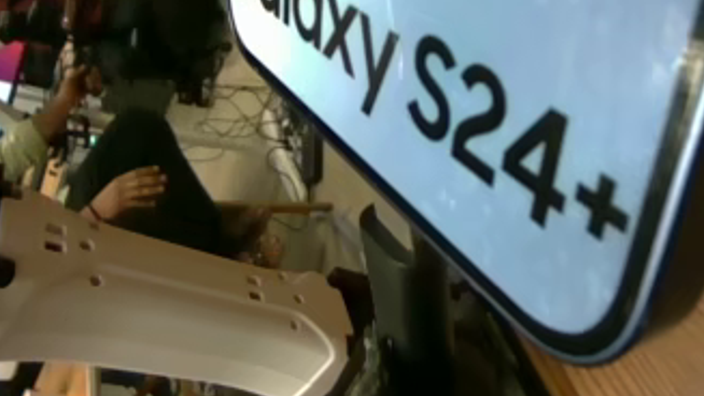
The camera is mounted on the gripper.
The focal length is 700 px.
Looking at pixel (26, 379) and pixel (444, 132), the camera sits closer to pixel (444, 132).
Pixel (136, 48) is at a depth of 3.45 metres.
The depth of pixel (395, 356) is 0.08 metres.
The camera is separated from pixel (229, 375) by 0.40 metres.
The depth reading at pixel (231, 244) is 2.18 metres.
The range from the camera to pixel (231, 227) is 2.19 metres.
